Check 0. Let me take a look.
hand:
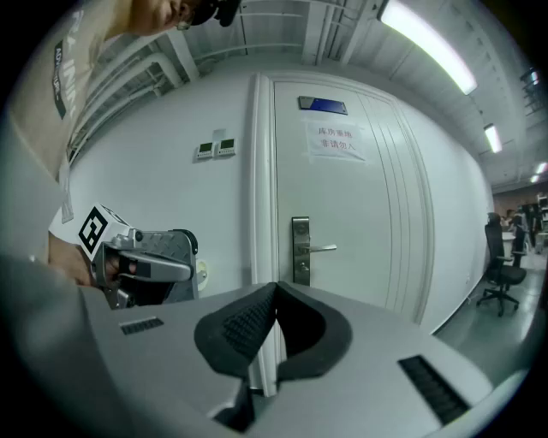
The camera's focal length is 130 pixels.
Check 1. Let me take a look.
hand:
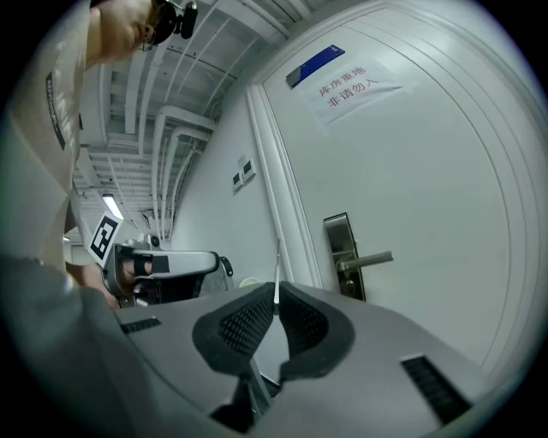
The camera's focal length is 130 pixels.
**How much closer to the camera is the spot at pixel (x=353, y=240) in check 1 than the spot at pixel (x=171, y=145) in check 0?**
24.6 centimetres

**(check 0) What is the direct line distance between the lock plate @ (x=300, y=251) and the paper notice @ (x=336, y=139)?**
approximately 57.7 centimetres

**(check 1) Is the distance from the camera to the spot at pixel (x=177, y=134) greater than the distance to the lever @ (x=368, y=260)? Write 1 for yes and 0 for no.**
1

